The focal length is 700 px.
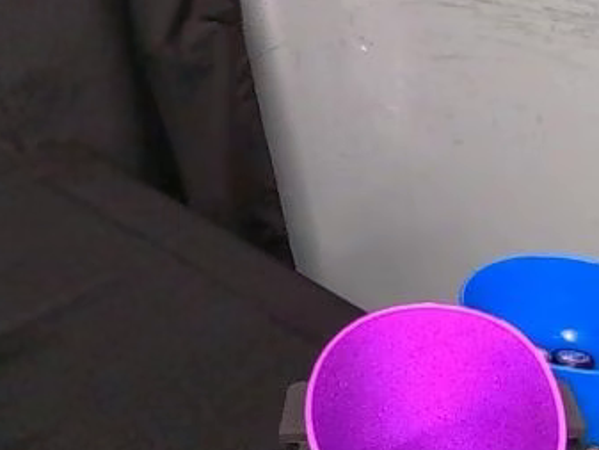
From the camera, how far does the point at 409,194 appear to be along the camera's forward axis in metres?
0.845

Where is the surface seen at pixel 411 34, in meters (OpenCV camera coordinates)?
(0.120, -0.204, 0.731)

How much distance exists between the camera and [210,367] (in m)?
0.468

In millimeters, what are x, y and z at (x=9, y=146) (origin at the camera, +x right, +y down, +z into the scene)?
(-327, -90, 830)

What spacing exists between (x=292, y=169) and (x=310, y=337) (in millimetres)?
582

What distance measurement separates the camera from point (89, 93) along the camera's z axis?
848 millimetres

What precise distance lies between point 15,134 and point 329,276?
0.483 m

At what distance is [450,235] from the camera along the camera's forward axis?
32.05 inches

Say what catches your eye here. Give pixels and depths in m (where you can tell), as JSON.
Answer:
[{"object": "blue cup", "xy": [592, 326]}, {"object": "purple cup", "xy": [432, 427], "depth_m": 0.172}]

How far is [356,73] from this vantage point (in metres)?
0.834

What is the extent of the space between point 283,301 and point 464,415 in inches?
13.92

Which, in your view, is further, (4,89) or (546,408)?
(4,89)

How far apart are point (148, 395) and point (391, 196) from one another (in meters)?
0.490

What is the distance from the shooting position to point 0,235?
65.4 centimetres

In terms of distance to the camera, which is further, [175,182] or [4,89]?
[175,182]

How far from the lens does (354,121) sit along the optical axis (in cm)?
87.3

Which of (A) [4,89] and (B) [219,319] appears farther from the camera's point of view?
(A) [4,89]

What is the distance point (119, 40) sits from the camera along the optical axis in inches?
33.04
